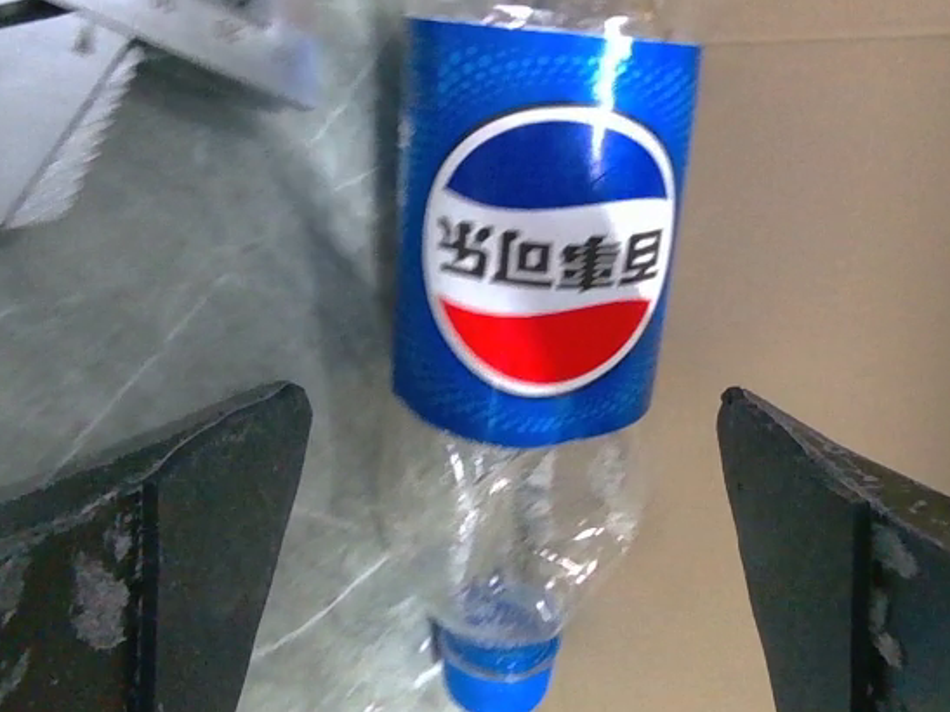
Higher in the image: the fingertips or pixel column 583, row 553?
the fingertips

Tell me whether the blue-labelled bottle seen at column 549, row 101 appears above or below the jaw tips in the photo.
above

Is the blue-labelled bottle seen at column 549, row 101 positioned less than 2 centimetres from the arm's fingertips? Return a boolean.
false

